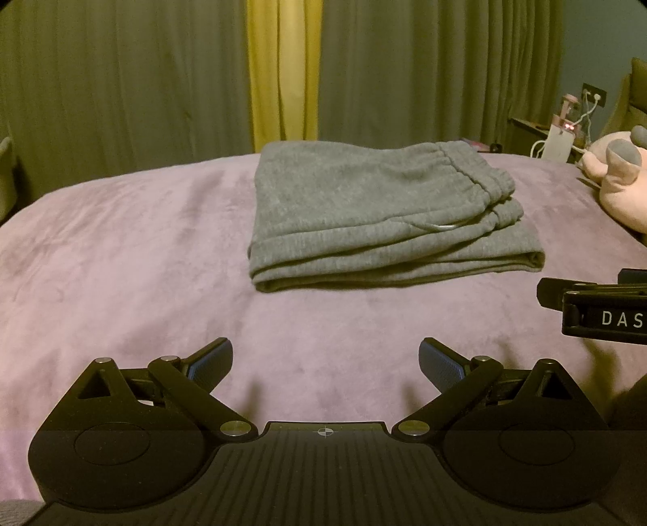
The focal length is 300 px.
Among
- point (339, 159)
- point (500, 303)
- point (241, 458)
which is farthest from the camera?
point (339, 159)

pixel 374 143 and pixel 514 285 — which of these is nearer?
pixel 514 285

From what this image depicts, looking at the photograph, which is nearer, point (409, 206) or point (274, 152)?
point (409, 206)

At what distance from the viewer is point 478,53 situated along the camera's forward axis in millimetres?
1021

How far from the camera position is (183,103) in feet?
3.11

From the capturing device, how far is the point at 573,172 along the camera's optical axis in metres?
0.64

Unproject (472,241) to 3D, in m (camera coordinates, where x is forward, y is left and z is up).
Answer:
(0.316, -0.166, 0.034)

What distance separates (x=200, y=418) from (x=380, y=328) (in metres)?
0.22

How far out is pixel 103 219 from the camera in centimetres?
37.4

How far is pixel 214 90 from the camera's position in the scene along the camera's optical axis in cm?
94.8

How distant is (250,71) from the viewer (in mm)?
969

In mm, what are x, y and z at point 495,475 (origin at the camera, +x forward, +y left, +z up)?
(43, -33, -40)

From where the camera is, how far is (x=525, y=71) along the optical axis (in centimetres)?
108.3

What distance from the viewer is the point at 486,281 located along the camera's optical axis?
1.020 feet

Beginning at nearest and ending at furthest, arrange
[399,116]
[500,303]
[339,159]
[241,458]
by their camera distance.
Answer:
1. [241,458]
2. [500,303]
3. [339,159]
4. [399,116]

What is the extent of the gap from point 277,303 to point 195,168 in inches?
14.54

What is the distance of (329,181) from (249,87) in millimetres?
942

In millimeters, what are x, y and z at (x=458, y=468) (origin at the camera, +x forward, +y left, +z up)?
(47, -27, -39)

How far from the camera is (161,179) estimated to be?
47.7cm

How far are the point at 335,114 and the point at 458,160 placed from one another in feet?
3.06

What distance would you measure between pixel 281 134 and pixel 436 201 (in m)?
0.99

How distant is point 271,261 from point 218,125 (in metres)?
1.02

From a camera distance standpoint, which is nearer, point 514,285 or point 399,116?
point 514,285
